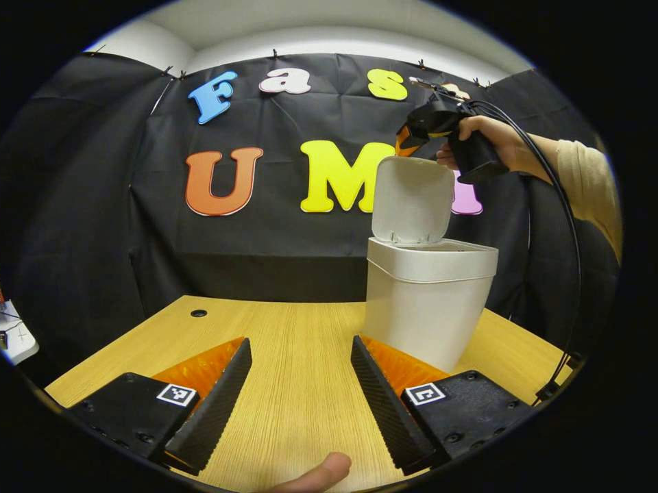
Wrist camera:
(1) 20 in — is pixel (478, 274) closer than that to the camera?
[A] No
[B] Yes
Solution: [B] Yes
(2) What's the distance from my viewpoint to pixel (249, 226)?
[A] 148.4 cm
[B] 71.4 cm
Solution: [B] 71.4 cm
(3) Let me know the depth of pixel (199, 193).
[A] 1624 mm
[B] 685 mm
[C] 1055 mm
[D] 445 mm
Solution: [B] 685 mm
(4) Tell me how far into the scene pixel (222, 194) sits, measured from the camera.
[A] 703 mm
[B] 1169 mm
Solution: [A] 703 mm
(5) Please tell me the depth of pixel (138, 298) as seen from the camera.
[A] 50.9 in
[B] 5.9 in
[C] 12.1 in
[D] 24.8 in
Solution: [D] 24.8 in
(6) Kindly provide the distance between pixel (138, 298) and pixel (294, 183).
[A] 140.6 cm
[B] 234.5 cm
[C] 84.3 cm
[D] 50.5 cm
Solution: [C] 84.3 cm
